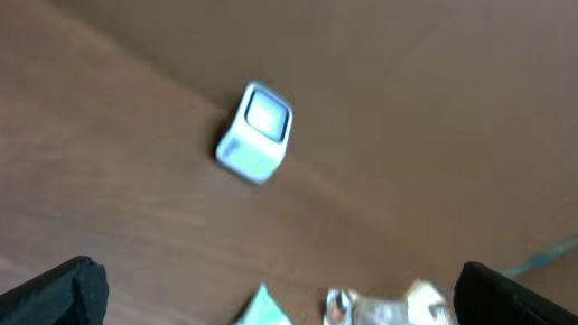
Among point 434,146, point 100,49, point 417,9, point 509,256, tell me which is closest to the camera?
point 100,49

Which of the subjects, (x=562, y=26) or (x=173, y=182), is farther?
(x=562, y=26)

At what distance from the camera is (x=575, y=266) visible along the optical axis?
0.901m

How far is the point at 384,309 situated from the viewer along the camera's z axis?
1.562 ft

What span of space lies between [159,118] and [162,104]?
32 mm

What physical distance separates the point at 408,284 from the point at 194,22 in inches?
22.39

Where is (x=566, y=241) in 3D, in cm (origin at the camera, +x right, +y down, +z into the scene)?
(66.3, 18.8, 89.1)

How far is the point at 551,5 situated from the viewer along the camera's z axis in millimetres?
547

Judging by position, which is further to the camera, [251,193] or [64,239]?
[251,193]

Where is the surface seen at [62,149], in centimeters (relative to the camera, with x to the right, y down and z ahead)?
(-23.2, -1.3, 36.3)

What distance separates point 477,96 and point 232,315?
1.785 feet

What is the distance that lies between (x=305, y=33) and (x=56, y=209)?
1.364 ft

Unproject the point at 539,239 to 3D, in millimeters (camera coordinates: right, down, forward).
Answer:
(594, 182, 883)

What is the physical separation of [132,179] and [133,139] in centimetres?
6.5

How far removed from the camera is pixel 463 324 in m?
0.095

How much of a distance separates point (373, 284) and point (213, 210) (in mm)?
293

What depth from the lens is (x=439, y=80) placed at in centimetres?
61.9

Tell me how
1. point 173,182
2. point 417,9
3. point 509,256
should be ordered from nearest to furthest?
point 173,182, point 417,9, point 509,256

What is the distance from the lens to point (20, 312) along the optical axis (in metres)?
0.067

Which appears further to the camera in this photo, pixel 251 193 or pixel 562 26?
pixel 562 26

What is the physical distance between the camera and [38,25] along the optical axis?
0.456m

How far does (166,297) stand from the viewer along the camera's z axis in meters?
0.338

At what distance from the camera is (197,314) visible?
349 millimetres
